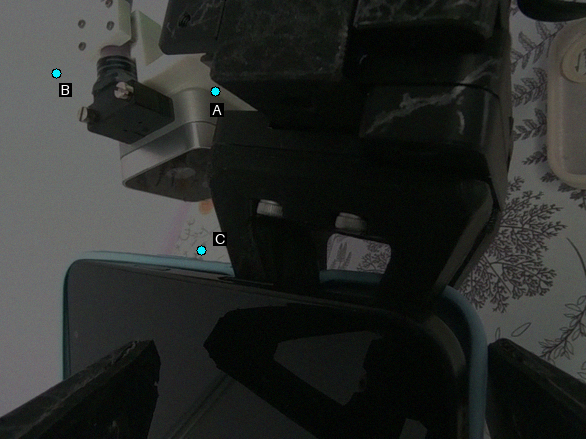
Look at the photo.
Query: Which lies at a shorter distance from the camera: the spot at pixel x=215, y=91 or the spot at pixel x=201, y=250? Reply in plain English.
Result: The spot at pixel x=215, y=91 is closer to the camera.
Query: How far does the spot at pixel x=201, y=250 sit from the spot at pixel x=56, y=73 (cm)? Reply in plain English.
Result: ~19.5 cm
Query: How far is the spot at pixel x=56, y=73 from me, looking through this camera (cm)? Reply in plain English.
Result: About 34.1 cm from the camera.
